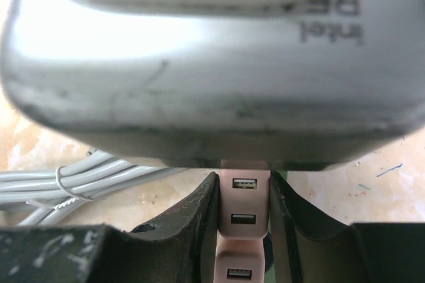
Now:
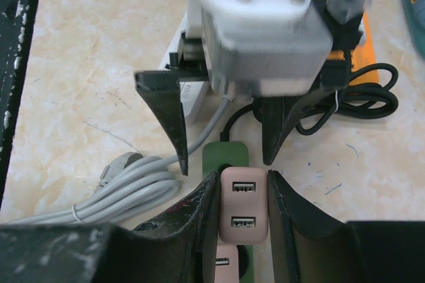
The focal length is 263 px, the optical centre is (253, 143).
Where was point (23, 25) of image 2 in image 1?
out of view
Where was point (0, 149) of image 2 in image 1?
out of view
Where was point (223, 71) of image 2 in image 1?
moved
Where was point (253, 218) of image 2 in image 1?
moved
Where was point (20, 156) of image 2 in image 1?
out of view
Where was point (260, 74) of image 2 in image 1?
moved
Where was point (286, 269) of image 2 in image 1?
on the gripper
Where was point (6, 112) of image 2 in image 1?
out of view
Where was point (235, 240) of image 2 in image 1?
moved
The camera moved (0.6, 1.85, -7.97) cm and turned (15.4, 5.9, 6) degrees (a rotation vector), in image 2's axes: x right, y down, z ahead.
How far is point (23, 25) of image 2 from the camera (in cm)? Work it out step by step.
In image 1: out of view, so can't triangulate
Depth by eye ≈ 28.7 cm
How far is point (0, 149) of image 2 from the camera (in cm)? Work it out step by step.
In image 1: out of view, so can't triangulate
Depth by eye ≈ 25.2 cm
